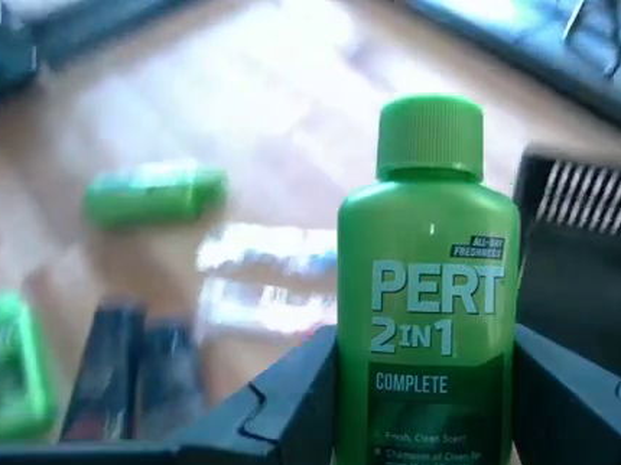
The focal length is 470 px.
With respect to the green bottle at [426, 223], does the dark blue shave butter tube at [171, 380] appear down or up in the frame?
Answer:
down
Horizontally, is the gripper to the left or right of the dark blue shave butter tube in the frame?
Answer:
right
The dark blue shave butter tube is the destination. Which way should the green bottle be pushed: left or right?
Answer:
left
